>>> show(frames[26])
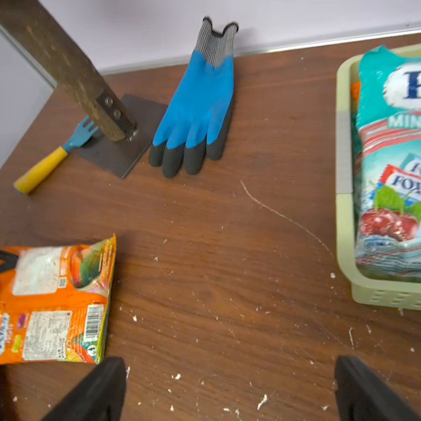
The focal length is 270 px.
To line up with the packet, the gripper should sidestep left.
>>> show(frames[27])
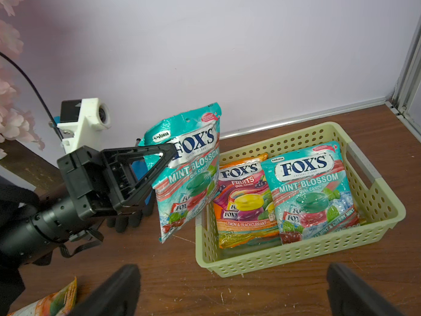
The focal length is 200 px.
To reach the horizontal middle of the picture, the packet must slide left.
